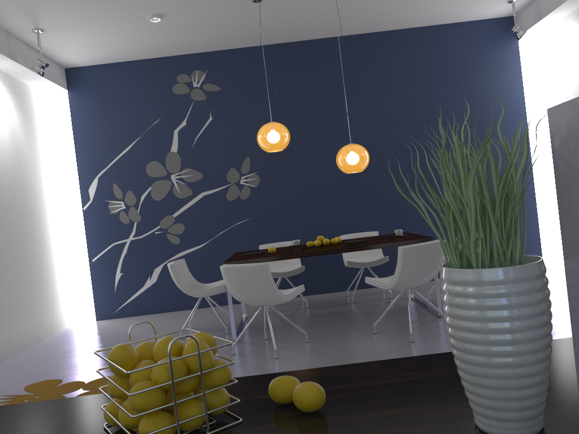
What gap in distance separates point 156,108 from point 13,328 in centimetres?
328

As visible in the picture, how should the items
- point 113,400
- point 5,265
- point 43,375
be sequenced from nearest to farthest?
point 113,400, point 43,375, point 5,265

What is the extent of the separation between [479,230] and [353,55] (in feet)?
21.7

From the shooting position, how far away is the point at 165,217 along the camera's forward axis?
6.91 meters

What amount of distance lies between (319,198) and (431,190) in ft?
20.2

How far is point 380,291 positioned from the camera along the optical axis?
658 centimetres

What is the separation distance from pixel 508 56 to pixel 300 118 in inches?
118

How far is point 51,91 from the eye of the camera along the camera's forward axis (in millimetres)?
6836

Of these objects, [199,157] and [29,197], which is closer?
[29,197]

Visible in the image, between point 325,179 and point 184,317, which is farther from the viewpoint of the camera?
point 325,179

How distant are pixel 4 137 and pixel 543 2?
21.7ft

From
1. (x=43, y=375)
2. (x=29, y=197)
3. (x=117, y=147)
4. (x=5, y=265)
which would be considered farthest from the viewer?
(x=117, y=147)

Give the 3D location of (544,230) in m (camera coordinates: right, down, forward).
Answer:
(3.69, 0.20, 7.25)

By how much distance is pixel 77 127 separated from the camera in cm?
689

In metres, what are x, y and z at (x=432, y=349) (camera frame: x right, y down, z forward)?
(1.11, 1.03, 3.90)

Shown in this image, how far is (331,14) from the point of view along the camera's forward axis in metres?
6.08

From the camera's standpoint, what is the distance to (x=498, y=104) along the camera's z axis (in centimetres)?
691

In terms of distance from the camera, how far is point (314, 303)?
6.32m

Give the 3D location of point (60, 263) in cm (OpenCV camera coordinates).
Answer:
(-307, 62, 671)

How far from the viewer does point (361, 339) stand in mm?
4431

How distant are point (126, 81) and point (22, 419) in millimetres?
6518

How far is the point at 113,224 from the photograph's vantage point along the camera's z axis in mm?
6906

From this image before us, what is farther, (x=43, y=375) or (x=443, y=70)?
(x=443, y=70)
